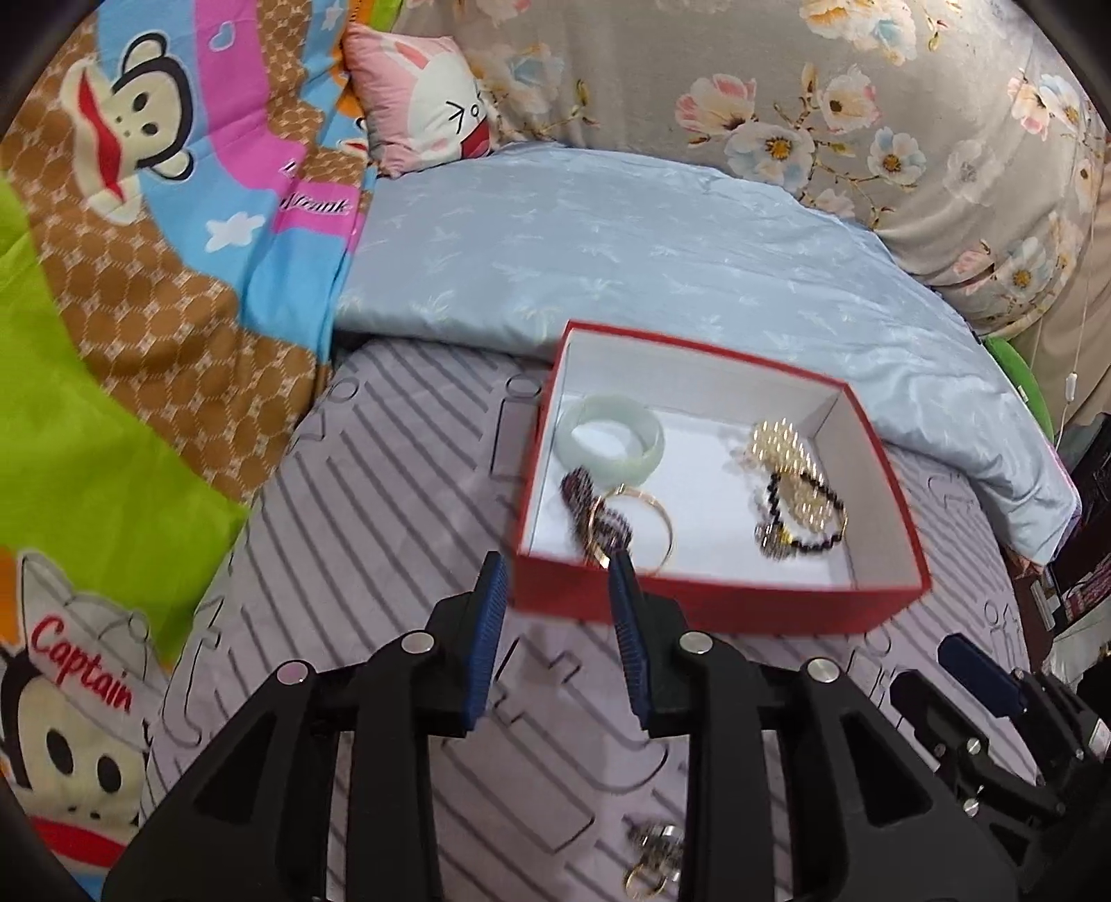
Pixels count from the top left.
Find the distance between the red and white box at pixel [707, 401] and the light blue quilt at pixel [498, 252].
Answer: Around 259 millimeters
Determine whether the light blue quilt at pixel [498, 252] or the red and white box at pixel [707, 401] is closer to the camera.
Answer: The red and white box
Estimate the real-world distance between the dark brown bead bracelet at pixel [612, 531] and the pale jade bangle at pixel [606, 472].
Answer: Around 37 millimeters
